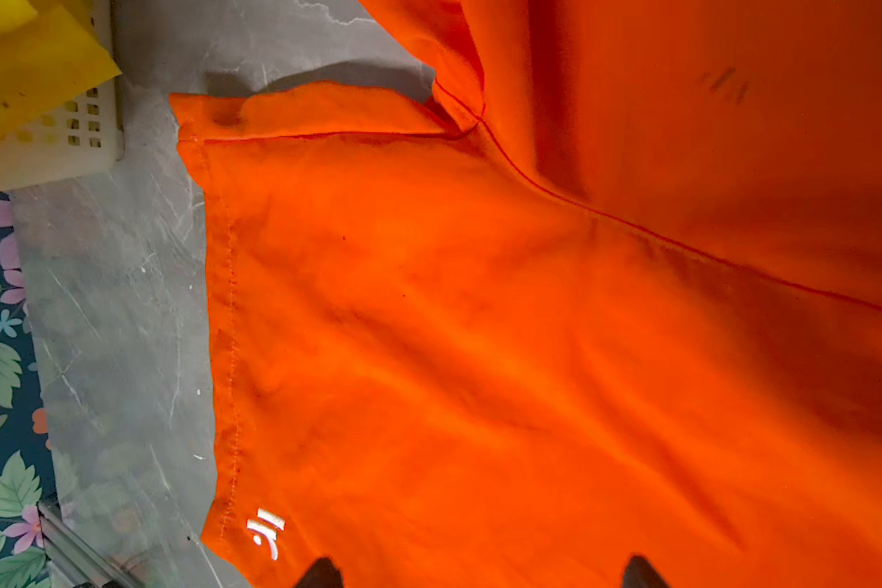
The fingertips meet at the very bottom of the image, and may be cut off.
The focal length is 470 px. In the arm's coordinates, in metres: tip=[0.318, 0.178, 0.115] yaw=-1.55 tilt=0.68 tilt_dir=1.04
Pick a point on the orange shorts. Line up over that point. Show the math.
Orange shorts: at (572, 341)
Going straight down, the gripper lands at: (611, 435)
Gap right in the image ≈ -0.013 m
Gap up in the image ≈ 0.031 m
Image right, in the arm's axes = (cos(yaw), sin(yaw)) = (cos(-1.55), sin(-1.55)) = (0.021, -1.000)
Image up, in the arm's axes = (-sin(yaw), cos(yaw)) = (1.000, 0.021)
Move = gap right · image right + gap up · image up = -0.013 · (0.021, -1.000) + 0.031 · (1.000, 0.021) = (0.031, 0.014) m
Goal = tip + move = (0.318, 0.178) + (0.031, 0.014) = (0.349, 0.192) m
Length of the move = √(0.031² + 0.014²) = 0.034 m
Lined up before the move (within 0.02 m)? 0.034 ≥ 0.02, so no
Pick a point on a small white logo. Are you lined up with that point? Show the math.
Small white logo: at (266, 532)
Going straight down, the gripper lands at: (611, 435)
Gap right in the image ≈ -0.231 m
Gap up in the image ≈ -0.116 m
Image right, in the arm's axes = (cos(yaw), sin(yaw)) = (cos(-1.55), sin(-1.55)) = (0.021, -1.000)
Image up, in the arm's axes = (-sin(yaw), cos(yaw)) = (1.000, 0.021)
Move = gap right · image right + gap up · image up = -0.231 · (0.021, -1.000) + (-0.116) · (1.000, 0.021) = (-0.121, 0.229) m
Goal = tip + move = (0.318, 0.178) + (-0.121, 0.229) = (0.197, 0.407) m
Length of the move = √((-0.121)² + 0.229²) = 0.259 m
Lined up (within 0.02 m)? 0.259 ≥ 0.02, so no
